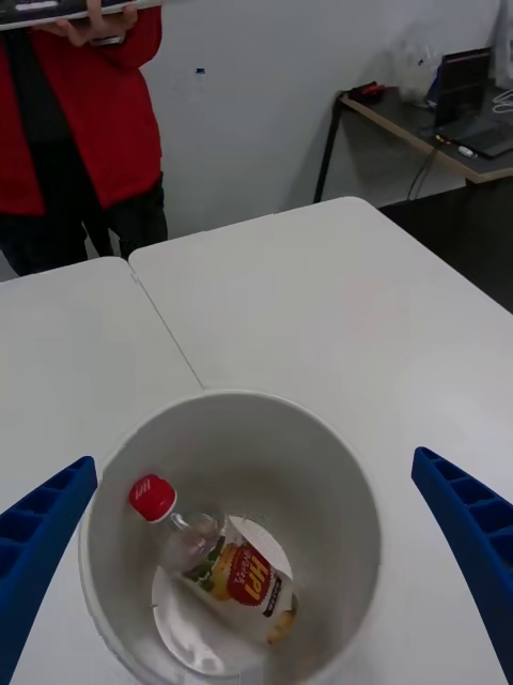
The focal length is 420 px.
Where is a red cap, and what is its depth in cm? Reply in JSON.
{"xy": [152, 498], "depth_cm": 32.9}
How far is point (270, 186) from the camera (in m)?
1.965
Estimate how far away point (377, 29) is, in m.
1.700
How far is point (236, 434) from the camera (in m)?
0.387
